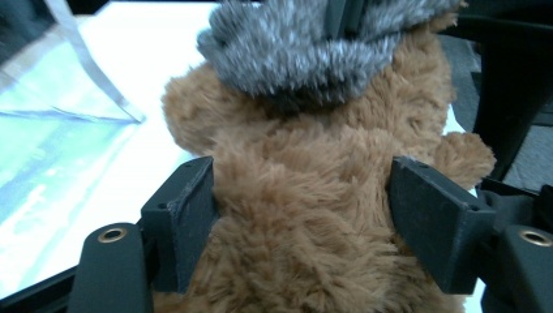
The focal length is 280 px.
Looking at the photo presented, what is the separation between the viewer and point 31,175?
253 mm

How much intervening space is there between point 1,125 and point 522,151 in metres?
1.378

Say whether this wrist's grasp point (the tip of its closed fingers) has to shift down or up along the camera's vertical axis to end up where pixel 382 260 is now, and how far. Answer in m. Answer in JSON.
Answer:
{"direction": "down", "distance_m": 0.024}

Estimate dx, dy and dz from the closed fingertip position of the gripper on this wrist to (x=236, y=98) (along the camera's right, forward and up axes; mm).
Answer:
(-27, 12, 33)

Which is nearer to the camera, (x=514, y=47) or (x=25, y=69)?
(x=514, y=47)

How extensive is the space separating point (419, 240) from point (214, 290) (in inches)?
2.46

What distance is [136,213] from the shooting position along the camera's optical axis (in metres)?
0.223

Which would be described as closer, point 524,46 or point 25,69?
point 524,46

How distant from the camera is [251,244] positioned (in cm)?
8.7

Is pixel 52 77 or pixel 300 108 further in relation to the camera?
pixel 52 77

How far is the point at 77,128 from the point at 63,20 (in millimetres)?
132

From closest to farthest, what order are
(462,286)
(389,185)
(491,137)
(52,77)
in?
1. (462,286)
2. (389,185)
3. (52,77)
4. (491,137)

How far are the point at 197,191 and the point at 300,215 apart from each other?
32mm

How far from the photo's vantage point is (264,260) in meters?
0.085

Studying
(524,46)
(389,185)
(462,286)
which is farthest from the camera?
(524,46)

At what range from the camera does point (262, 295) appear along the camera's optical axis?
0.273 feet

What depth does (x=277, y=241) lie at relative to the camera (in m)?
0.087

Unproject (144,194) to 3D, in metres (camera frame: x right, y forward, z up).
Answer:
(-0.109, 0.233, -0.032)

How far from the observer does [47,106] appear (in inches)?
12.02

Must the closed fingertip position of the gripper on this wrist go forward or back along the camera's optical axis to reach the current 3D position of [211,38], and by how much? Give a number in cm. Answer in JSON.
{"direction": "forward", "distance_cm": 2.8}

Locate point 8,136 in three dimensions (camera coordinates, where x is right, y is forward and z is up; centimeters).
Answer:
(-27.3, 28.6, 2.1)

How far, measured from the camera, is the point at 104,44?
386 mm

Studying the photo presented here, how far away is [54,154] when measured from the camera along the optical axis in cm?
26.7

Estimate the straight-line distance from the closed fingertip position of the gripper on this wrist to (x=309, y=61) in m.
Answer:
0.046

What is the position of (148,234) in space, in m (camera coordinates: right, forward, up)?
(-0.031, 0.067, -0.019)

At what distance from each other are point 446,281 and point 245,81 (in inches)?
3.94

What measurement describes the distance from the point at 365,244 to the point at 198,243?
5.1cm
